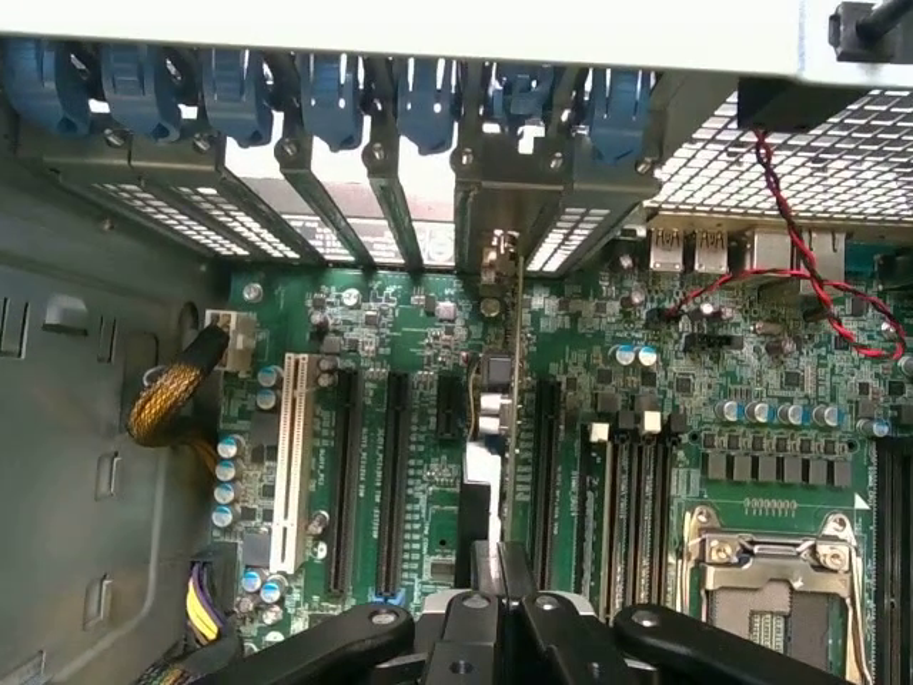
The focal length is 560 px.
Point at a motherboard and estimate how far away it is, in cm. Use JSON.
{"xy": [686, 457], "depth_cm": 23.3}
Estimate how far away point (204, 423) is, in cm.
22.6
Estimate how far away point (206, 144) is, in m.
0.128
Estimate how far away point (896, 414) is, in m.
0.232
